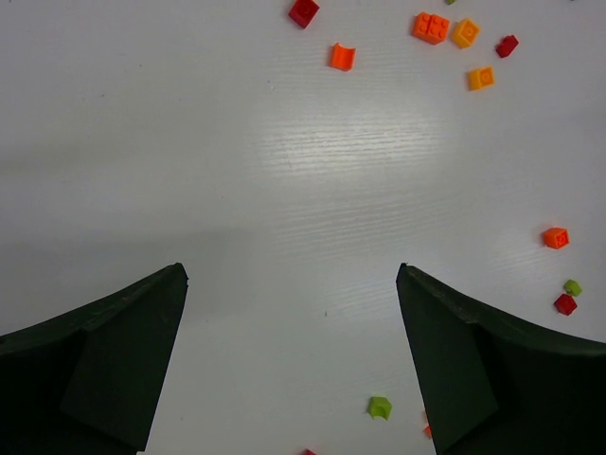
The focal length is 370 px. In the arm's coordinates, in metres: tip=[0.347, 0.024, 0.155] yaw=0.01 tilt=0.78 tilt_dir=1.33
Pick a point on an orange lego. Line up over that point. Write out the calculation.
Orange lego: at (556, 237)
Spot straight below the gripper: (251, 230)
Gap right in the picture ~ 0.299 m
Gap up in the picture ~ -0.019 m
Picture right, in the arm's axes = (cos(yaw), sin(yaw)) = (cos(0.01), sin(0.01)) = (1.000, 0.010)
Picture up, in the arm's axes = (-sin(yaw), cos(yaw)) = (-0.010, 1.000)
Move = gap right * picture right + gap up * picture up = 0.299 * (1.000, 0.010) + (-0.019) * (-0.010, 1.000) = (0.299, -0.016) m
New position = tip + move = (0.347, 0.024) + (0.299, -0.016) = (0.646, 0.008) m
Distance to move = sqrt(0.299**2 + (-0.016)**2) = 0.299 m
Already lined up (within 0.02 m)? 0.299 >= 0.02, so no
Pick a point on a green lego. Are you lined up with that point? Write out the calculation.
Green lego: at (380, 407)
Spot straight below the gripper: (251, 230)
Gap right in the picture ~ 0.115 m
Gap up in the picture ~ -0.173 m
Picture right, in the arm's axes = (cos(yaw), sin(yaw)) = (cos(0.01), sin(0.01)) = (1.000, 0.010)
Picture up, in the arm's axes = (-sin(yaw), cos(yaw)) = (-0.010, 1.000)
Move = gap right * picture right + gap up * picture up = 0.115 * (1.000, 0.010) + (-0.173) * (-0.010, 1.000) = (0.117, -0.172) m
New position = tip + move = (0.347, 0.024) + (0.117, -0.172) = (0.464, -0.148) m
Distance to move = sqrt(0.117**2 + (-0.172)**2) = 0.208 m
Lined up (within 0.02 m)? 0.208 >= 0.02, so no
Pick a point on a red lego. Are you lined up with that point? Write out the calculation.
Red lego: at (509, 42)
Spot straight below the gripper: (251, 230)
Gap right in the picture ~ 0.226 m
Gap up in the picture ~ 0.157 m
Picture right, in the arm's axes = (cos(yaw), sin(yaw)) = (cos(0.01), sin(0.01)) = (1.000, 0.010)
Picture up, in the arm's axes = (-sin(yaw), cos(yaw)) = (-0.010, 1.000)
Move = gap right * picture right + gap up * picture up = 0.226 * (1.000, 0.010) + 0.157 * (-0.010, 1.000) = (0.224, 0.159) m
New position = tip + move = (0.347, 0.024) + (0.224, 0.159) = (0.571, 0.183) m
Distance to move = sqrt(0.224**2 + 0.159**2) = 0.275 m
Lined up (within 0.02 m)? 0.275 >= 0.02, so no
